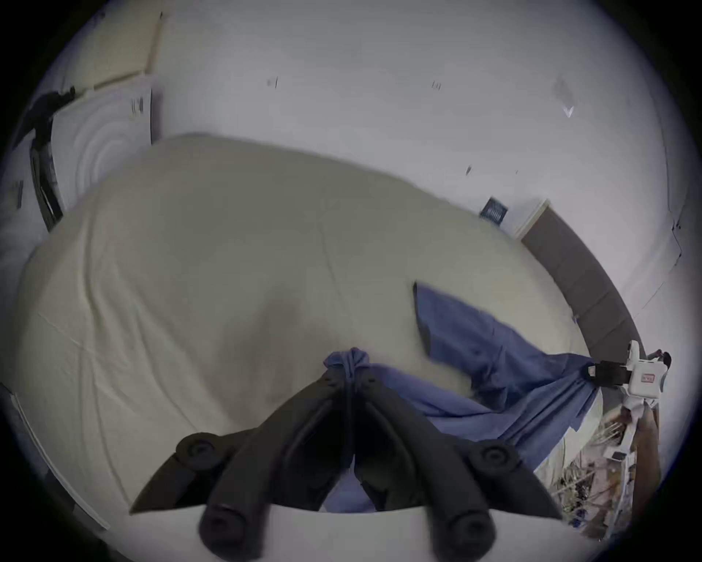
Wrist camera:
Input: Can you tell if the spot at pixel [418, 135] is more than 110 cm away from the camera? Reply YES or NO.
Output: NO.
Input: For this image, determine the depth of the spot at pixel [310, 332]. [cm] A rough figure will do. Number only.
Output: 25
Input: From the camera, how far is the spot at pixel [472, 325], in cm? A rough figure will do. Number only.
Output: 32
Input: Measure how much further back the spot at pixel [523, 228] is relative to the spot at pixel [394, 156]. [cm] A rough figure will do. Number only.
Output: 19
